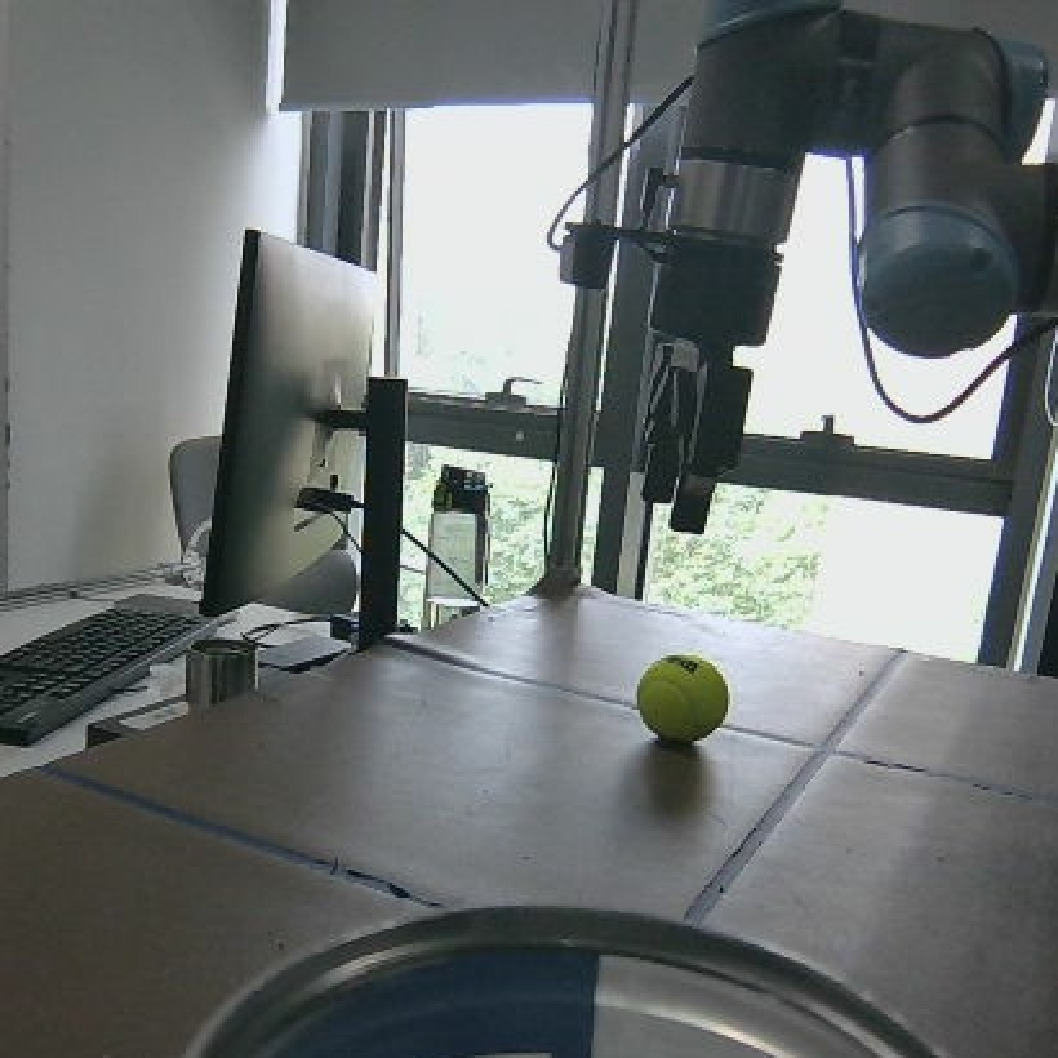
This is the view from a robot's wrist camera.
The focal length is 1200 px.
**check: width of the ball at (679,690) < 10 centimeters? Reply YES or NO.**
YES

